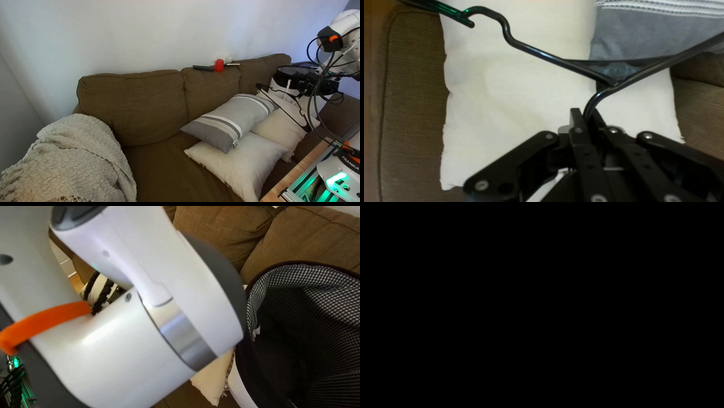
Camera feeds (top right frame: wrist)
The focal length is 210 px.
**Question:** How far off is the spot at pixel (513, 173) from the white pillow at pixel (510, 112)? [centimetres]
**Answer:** 22.1 centimetres

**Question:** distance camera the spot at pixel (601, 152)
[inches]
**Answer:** 5.3 inches

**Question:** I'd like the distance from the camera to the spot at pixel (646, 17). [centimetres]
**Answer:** 23.4 centimetres

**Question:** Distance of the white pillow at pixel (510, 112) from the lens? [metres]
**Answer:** 0.308 metres

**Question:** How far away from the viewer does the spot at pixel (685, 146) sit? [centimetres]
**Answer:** 11.2 centimetres

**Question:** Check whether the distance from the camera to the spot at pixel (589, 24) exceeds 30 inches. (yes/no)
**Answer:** no

